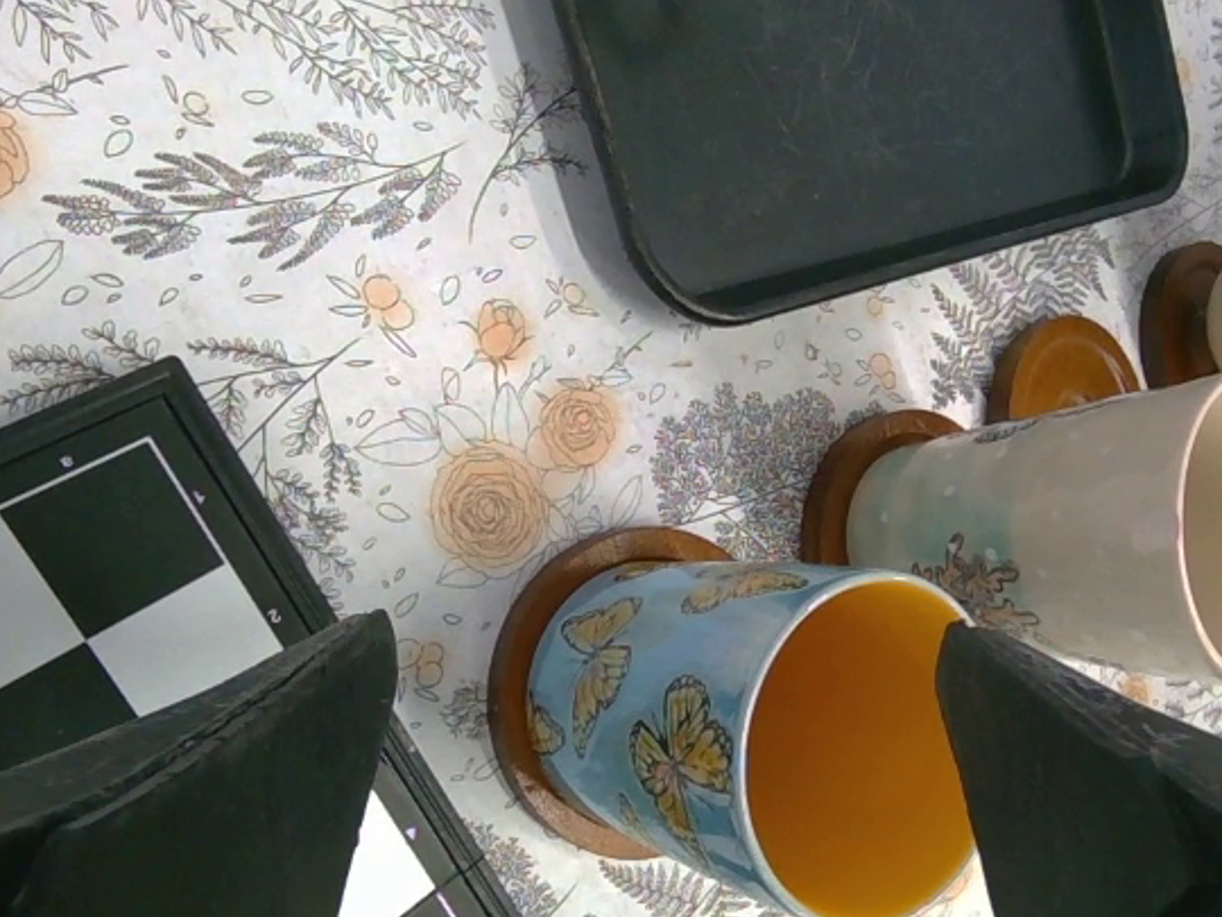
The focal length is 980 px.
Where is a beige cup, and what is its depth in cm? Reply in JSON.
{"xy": [1121, 524], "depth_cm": 26.7}
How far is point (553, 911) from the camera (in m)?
0.313
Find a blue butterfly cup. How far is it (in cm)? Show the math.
Position in the image: (729, 689)
Edges: (750, 564), (750, 893)
Apparent span = 893 - 564 = 329 px
Actual span ≈ 7.7 cm
Distance = focal length × actual span / apparent span = 980 × 7.7 / 329 = 22.9 cm
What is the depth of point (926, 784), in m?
0.251
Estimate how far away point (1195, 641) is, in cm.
25.8
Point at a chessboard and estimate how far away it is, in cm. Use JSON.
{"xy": [35, 587], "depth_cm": 22.2}
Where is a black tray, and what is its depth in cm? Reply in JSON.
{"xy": [861, 127], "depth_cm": 39.5}
